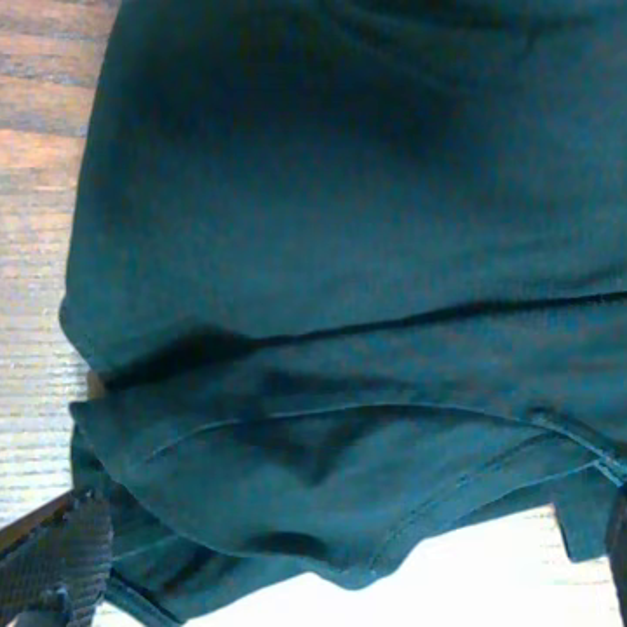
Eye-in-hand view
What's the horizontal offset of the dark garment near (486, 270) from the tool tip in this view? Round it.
From here, 0.05 metres to the right.
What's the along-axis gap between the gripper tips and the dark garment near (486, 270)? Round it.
0.11 metres from the fingertips.
